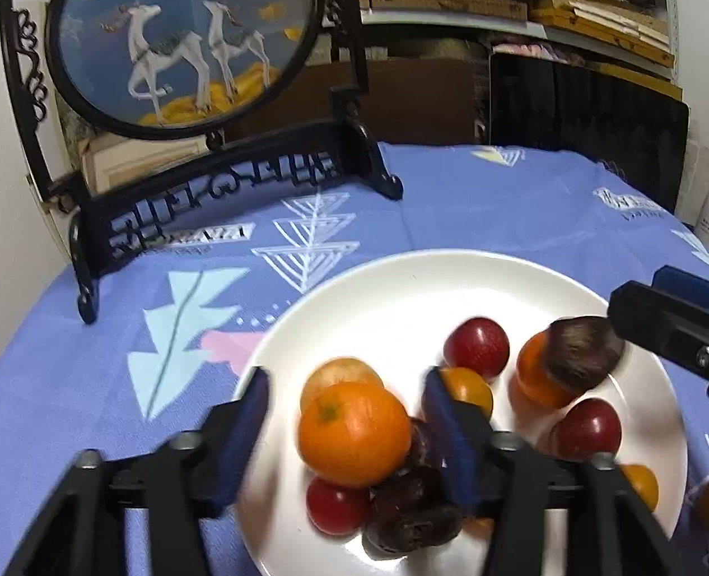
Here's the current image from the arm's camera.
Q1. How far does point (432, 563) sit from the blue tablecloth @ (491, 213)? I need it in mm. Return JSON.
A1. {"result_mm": 347}

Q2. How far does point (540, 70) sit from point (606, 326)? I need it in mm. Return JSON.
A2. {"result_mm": 1069}

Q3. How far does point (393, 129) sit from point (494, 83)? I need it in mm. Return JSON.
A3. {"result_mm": 365}

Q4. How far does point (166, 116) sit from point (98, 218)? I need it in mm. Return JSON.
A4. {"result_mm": 131}

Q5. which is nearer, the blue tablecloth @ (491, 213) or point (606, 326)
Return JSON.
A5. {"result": "point (606, 326)"}

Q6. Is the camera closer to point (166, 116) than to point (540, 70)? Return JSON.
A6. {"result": true}

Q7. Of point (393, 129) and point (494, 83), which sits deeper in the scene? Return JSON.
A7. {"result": "point (393, 129)"}

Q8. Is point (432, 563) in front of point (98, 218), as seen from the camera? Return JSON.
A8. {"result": true}

